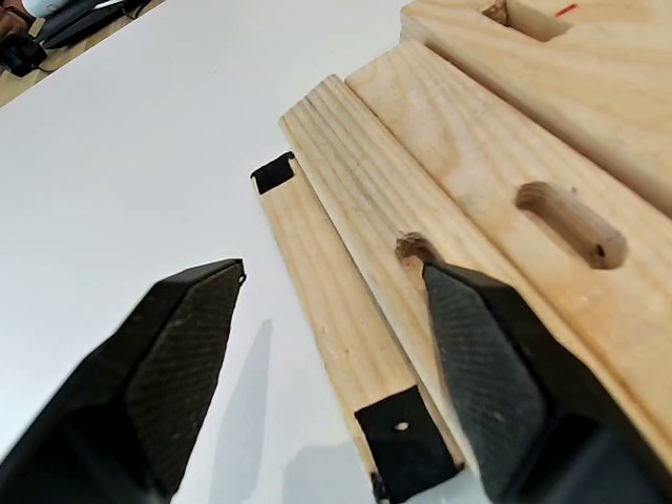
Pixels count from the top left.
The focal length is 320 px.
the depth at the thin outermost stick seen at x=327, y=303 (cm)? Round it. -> 11 centimeters.
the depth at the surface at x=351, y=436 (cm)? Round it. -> 9 centimeters.
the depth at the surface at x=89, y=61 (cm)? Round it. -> 30 centimeters.
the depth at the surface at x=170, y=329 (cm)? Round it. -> 6 centimeters.
